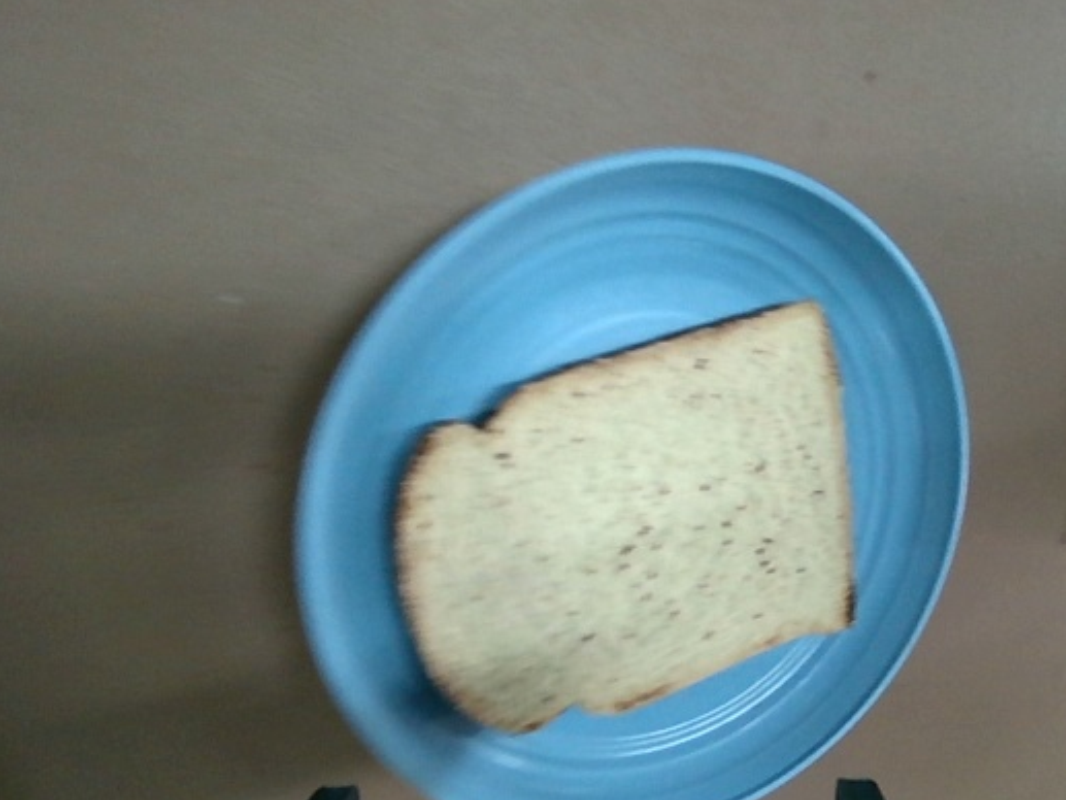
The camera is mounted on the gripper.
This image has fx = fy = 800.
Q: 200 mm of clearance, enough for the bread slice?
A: Yes
